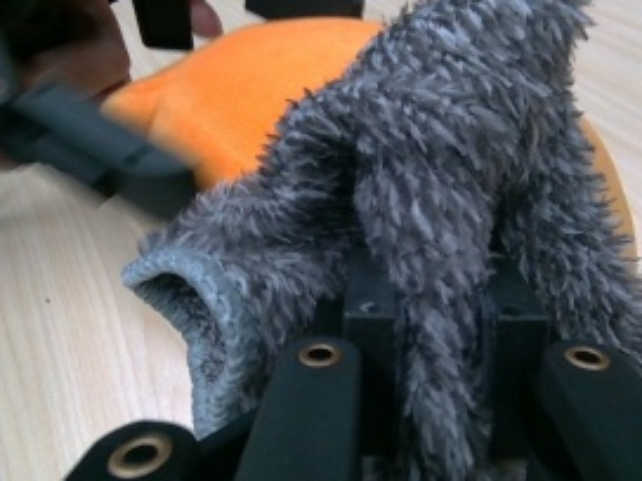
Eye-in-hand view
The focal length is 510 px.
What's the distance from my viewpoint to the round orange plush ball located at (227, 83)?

Around 131 mm

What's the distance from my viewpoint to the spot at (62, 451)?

Around 199 mm

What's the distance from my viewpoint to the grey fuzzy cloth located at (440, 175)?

Around 78 mm

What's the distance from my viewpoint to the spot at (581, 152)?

Around 87 mm

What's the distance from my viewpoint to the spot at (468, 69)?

Around 78 mm

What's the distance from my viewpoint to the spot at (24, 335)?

Around 242 mm

